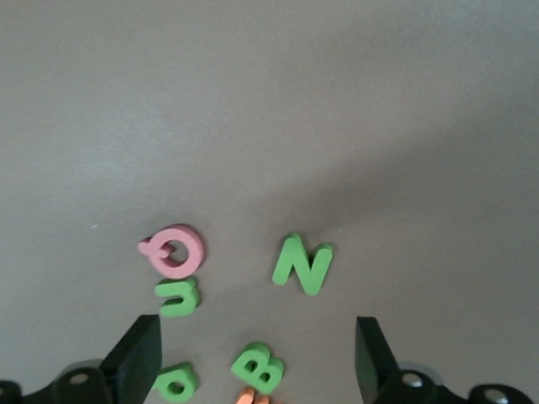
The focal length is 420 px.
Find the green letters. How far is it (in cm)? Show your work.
Position in the image: (301, 265)
Opposite edges: (279, 256), (327, 272)
Span in pixels = sqrt((327 - 279)^2 + (272 - 256)^2) = 51 px
True span: about 3.0 cm
Distance from the camera = focal length * true span / span in pixels = 420 * 3.0 / 51 = 24.7 cm
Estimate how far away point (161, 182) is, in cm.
25.1
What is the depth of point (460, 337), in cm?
26.3
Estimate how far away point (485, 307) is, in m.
0.257
